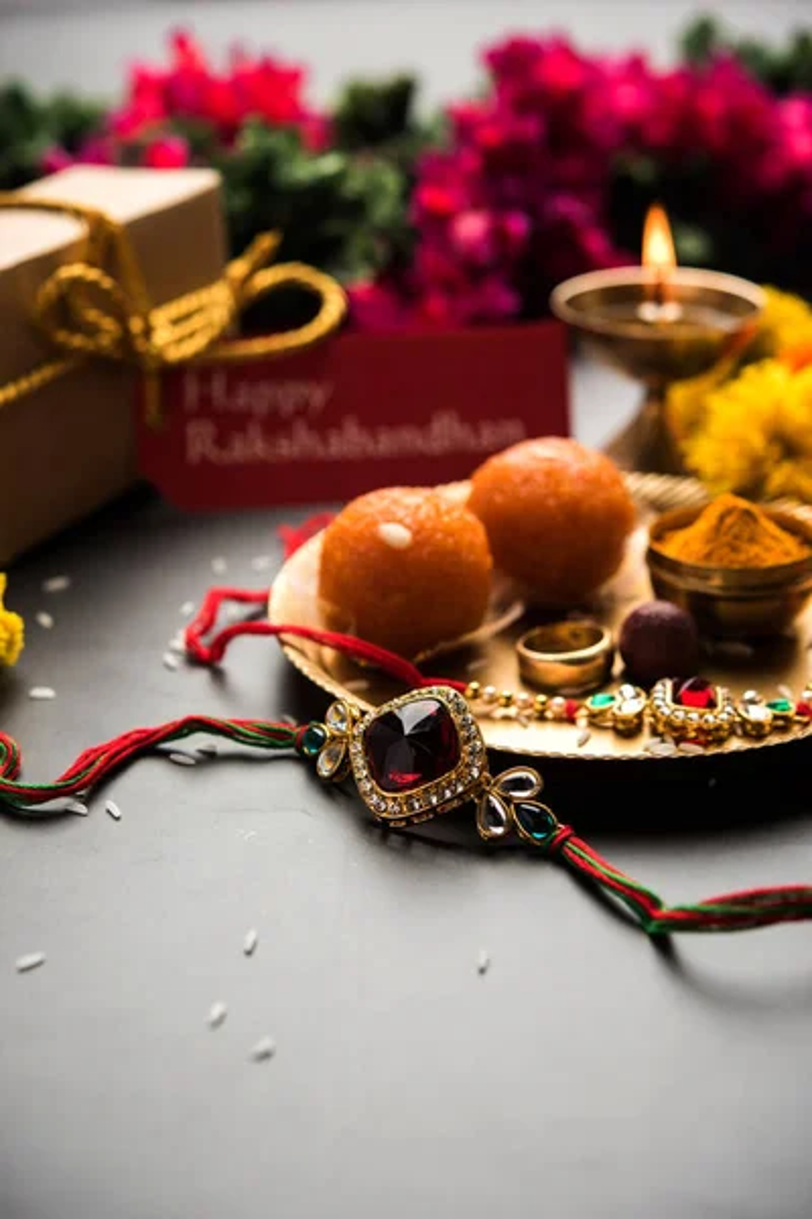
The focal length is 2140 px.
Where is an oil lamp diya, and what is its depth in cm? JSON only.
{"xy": [658, 332], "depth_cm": 61.8}
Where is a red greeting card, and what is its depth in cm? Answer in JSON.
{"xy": [356, 415], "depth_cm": 61.9}
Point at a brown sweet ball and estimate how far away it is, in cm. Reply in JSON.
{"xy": [404, 569], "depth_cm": 50.7}
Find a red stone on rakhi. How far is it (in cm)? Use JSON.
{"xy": [411, 746], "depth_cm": 47.0}
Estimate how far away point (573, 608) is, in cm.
54.8
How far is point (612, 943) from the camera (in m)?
0.45
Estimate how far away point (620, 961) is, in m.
0.44
